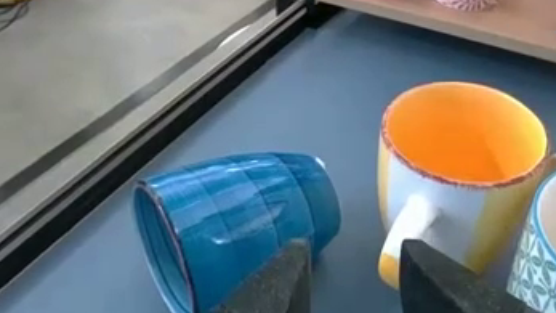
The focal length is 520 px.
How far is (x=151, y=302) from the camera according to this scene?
12.61 inches

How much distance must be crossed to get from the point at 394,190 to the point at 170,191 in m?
0.114

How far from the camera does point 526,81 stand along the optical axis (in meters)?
0.465

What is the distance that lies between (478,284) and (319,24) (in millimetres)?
512

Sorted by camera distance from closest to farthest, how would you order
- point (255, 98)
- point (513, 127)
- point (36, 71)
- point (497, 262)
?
1. point (513, 127)
2. point (497, 262)
3. point (255, 98)
4. point (36, 71)

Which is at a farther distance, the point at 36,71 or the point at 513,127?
the point at 36,71

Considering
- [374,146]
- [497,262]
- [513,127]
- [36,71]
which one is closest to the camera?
[513,127]

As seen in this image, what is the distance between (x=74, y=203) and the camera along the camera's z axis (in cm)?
36.9

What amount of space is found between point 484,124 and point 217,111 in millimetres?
239

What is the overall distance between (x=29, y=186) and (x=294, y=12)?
147.9 centimetres

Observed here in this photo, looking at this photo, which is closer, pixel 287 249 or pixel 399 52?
pixel 287 249

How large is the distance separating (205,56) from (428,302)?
89.16 inches

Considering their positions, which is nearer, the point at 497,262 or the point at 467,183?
the point at 467,183

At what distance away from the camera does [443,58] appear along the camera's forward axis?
50.0 centimetres

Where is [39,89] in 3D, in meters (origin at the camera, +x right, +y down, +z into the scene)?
(-0.970, -0.273, 2.176)

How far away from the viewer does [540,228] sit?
0.692 feet

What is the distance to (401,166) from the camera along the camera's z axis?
0.255 meters

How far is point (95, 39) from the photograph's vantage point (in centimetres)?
245.8

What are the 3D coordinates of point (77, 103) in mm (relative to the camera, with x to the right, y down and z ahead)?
(-783, -206, 2091)

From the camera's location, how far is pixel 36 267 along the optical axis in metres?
0.346

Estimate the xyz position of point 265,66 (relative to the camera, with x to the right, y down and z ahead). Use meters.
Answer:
(-0.012, -0.087, 0.509)

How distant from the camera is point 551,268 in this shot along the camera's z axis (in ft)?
0.667

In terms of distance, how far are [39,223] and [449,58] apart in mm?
384
